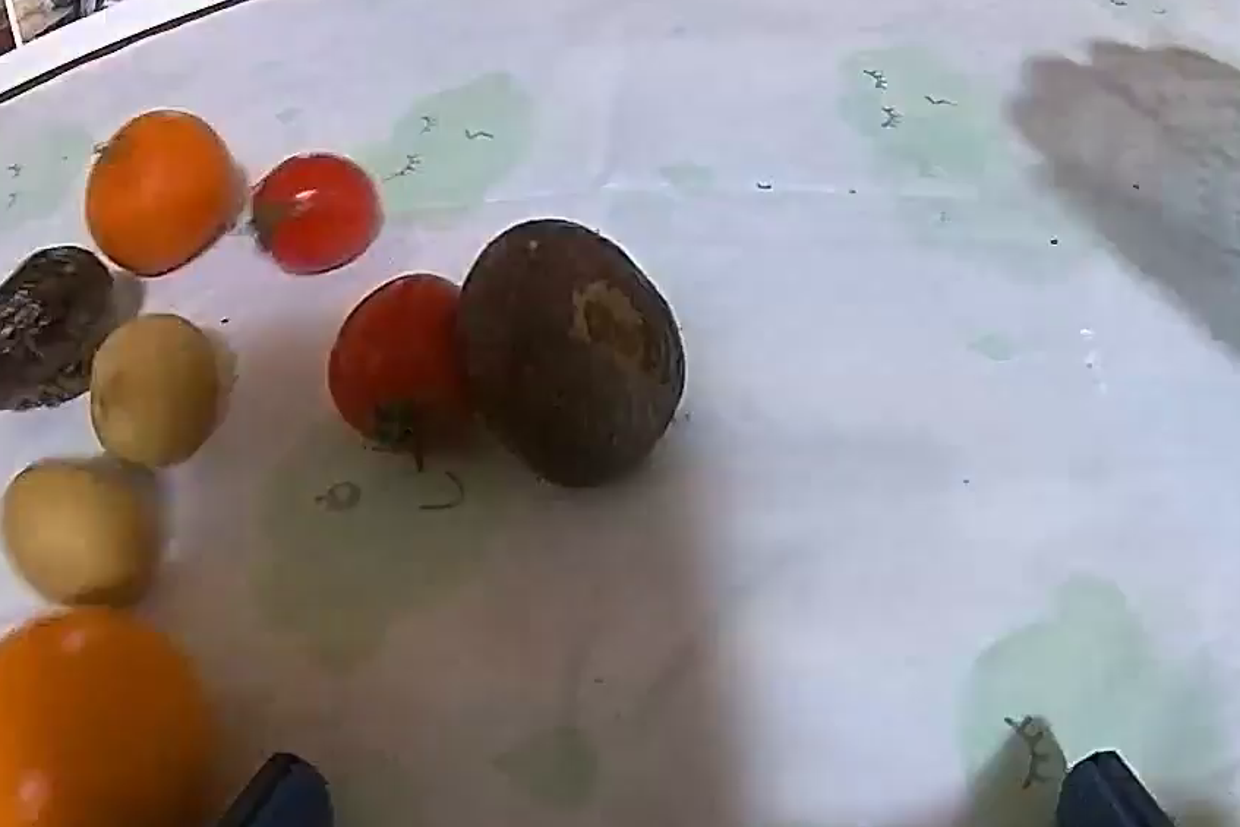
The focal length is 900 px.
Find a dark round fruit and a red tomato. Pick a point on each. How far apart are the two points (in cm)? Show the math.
Dark round fruit: pixel (576, 357), depth: about 12.8 cm
Red tomato: pixel (315, 212), depth: about 16.5 cm
Offset across the image: about 7.1 cm
Depth offset = 16.5 - 12.8 = 3.7 cm
Distance = sqrt(offset across the image^2 + depth offset^2) = sqrt(7.1^2 + 3.7^2) = 8.0 cm
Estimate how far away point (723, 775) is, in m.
0.12
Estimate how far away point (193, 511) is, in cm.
14.3
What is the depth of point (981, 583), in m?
0.13
